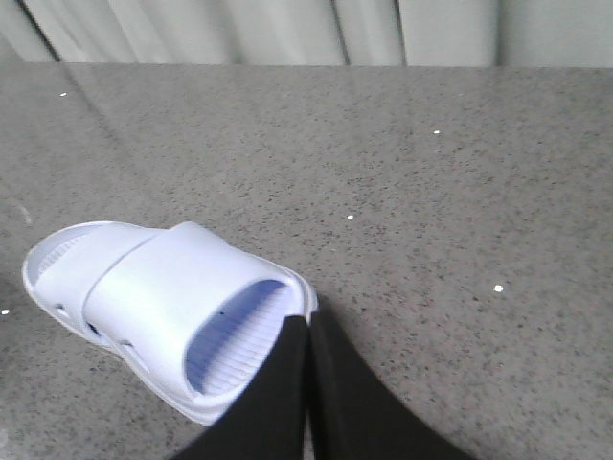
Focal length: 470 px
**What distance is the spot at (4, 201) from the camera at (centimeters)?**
56 cm.

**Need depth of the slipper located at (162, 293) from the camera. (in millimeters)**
254 mm.

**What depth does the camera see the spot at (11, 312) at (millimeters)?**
421 mm.

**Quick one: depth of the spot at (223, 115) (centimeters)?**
57 cm.

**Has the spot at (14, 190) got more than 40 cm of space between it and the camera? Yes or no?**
Yes.

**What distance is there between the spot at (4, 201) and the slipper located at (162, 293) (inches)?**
17 in.

